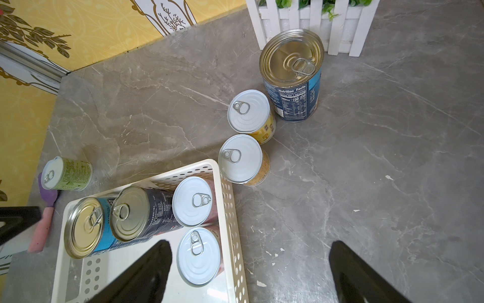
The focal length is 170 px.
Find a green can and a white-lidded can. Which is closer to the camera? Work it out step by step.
Green can: pixel (66, 174), depth ≈ 40.9 cm
White-lidded can: pixel (194, 203), depth ≈ 27.6 cm
Compare the depths: 27.6 < 40.9
Closer to the camera: white-lidded can
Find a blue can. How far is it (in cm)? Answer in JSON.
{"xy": [293, 53], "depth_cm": 23.8}
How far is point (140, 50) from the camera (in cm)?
52.6
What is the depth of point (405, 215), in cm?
24.5
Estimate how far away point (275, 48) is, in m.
0.25
